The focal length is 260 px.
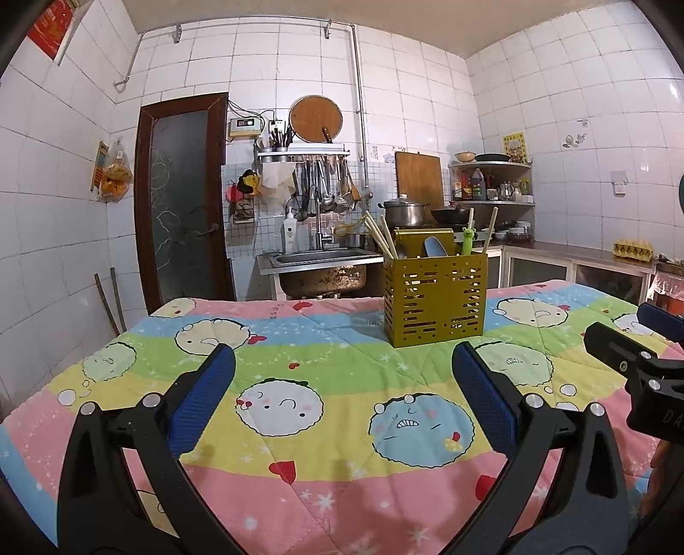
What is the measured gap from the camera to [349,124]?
1.67 metres

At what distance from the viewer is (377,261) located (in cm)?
123.7

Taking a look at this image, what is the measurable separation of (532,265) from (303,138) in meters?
1.70

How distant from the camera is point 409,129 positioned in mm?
1839

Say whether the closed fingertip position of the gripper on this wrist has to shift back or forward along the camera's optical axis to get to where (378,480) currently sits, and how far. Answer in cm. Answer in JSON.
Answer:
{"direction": "forward", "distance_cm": 1.9}

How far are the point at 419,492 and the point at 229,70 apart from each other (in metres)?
2.14

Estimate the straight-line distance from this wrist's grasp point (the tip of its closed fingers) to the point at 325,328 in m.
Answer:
0.32

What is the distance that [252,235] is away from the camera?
1591 mm

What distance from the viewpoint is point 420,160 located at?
189.0 centimetres

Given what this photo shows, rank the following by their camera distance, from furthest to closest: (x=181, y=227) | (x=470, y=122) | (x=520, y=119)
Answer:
(x=470, y=122)
(x=520, y=119)
(x=181, y=227)

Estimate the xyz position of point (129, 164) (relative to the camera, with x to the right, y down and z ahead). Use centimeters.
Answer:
(-140.2, -71.0, 120.7)

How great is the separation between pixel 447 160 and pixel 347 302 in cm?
199.3

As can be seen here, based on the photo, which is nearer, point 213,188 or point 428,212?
point 213,188

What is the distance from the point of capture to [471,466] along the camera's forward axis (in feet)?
0.47

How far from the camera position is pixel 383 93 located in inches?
67.59

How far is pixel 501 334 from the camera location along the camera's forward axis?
355 millimetres

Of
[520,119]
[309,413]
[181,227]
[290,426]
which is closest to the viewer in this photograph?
[290,426]

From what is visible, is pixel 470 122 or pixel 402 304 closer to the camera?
pixel 402 304

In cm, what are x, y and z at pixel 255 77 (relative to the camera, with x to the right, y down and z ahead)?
(-60.4, -134.7, 139.6)

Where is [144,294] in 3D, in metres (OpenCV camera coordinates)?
(-1.325, 0.155, 1.404)

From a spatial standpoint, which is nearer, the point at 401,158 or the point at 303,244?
the point at 303,244

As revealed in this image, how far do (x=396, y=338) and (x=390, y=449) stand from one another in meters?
0.20

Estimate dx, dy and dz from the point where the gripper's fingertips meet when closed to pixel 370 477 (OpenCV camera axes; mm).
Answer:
(22, 120, 23)

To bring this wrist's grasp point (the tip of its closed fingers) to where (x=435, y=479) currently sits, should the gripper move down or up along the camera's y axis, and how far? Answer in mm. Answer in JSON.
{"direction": "down", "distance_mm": 120}

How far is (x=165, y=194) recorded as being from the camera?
1371mm

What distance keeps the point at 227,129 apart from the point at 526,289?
176.6 centimetres

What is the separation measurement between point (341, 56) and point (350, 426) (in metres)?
2.26
